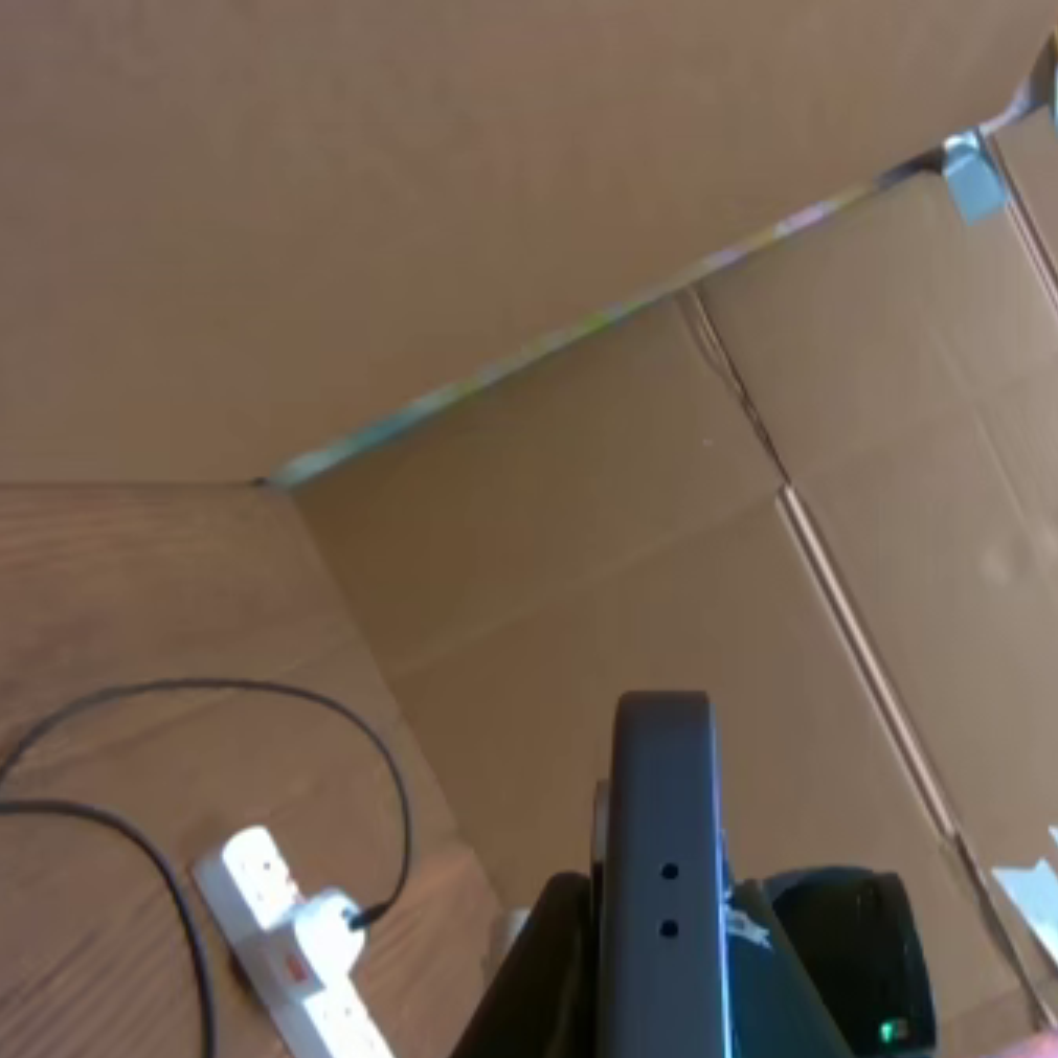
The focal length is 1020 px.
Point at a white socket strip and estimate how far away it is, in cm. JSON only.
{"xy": [299, 959], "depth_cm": 60.2}
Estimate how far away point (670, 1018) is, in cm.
7.1
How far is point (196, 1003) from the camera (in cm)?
56.5
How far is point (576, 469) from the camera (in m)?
0.984
